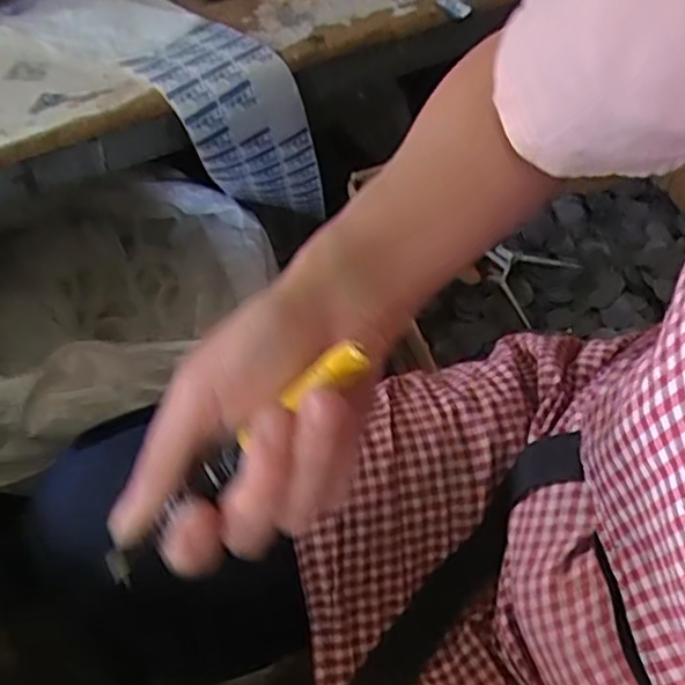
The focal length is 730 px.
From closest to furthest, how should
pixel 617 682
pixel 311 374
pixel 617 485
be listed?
pixel 311 374 < pixel 617 485 < pixel 617 682

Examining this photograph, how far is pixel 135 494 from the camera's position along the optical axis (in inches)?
11.13

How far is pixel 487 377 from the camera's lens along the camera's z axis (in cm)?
50.2

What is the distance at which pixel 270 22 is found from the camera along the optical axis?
0.698 metres

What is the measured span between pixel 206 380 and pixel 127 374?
0.435m

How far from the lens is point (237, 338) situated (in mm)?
285

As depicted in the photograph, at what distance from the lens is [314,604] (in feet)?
1.421

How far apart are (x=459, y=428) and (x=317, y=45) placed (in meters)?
0.392

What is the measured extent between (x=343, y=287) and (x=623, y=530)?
0.538 ft

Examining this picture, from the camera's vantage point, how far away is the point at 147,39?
66.2cm

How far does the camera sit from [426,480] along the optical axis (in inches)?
17.72

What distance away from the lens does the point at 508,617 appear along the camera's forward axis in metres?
0.426

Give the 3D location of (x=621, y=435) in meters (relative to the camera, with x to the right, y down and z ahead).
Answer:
(0.114, 0.038, 0.297)

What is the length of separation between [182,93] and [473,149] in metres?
0.333

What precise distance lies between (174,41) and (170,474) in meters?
0.506

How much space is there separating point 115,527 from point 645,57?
0.272 meters

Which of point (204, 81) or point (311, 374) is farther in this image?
point (204, 81)

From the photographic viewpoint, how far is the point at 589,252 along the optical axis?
2.768ft

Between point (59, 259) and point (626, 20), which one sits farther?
point (59, 259)

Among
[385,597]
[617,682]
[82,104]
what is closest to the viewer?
[617,682]

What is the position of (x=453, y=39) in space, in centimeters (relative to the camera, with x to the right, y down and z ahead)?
(10.7, -29.3, 70.6)

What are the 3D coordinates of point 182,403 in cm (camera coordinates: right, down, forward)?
(-6.2, 2.3, 28.1)
